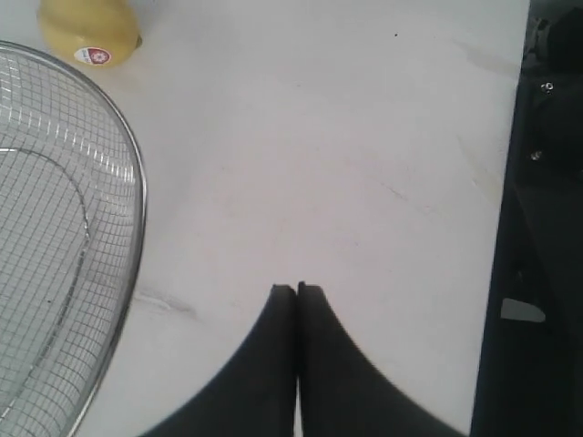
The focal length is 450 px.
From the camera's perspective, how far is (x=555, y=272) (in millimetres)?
355

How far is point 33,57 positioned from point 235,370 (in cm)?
26.4

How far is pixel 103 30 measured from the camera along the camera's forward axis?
0.983ft

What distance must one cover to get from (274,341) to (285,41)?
0.338m

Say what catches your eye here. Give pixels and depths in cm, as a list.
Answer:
- dark post (528, 256): 35.8 cm

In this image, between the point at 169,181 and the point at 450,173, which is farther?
the point at 450,173

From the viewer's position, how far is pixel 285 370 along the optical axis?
0.256 ft

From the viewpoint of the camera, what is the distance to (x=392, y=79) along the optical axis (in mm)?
393

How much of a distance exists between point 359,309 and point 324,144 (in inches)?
5.20

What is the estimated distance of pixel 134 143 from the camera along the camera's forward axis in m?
0.265

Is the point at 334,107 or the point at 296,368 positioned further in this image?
the point at 334,107

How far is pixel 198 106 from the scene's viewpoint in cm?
35.1

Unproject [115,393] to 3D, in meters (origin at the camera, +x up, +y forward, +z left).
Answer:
(-0.124, 0.287, 0.111)

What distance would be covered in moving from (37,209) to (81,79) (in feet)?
0.310

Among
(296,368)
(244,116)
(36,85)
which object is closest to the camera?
(296,368)

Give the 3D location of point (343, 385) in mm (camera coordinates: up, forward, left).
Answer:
(-30, 73, -9)

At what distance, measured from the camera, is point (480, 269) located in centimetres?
35.5

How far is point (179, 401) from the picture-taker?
0.291 meters
